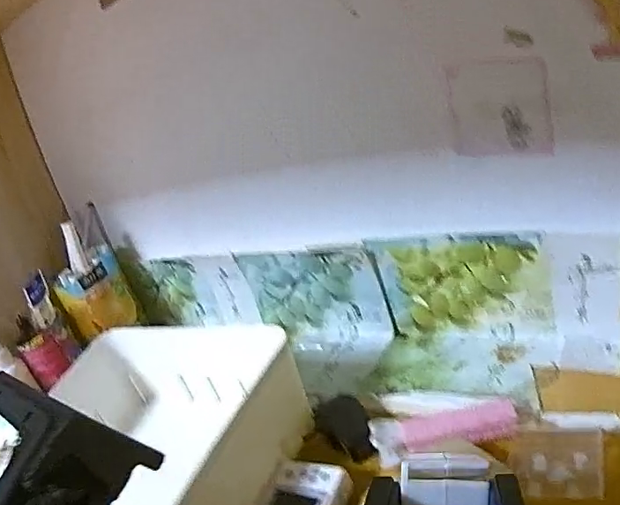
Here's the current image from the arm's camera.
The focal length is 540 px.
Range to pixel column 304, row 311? 55.1 centimeters
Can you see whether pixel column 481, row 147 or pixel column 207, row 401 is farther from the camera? Pixel column 207, row 401
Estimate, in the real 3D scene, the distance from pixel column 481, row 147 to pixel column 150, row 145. 33.4 centimeters
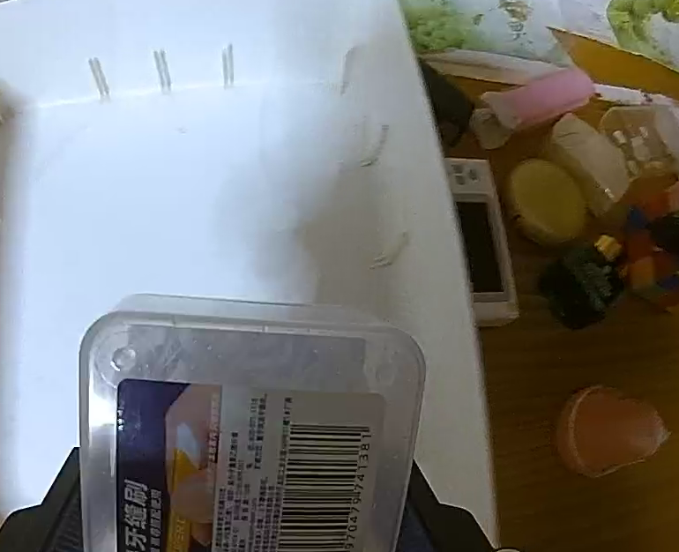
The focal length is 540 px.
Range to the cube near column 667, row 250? 25.8 centimeters
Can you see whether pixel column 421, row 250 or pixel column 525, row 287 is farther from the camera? Pixel column 525, row 287
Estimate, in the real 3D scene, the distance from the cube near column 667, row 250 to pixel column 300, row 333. 25.5 centimeters
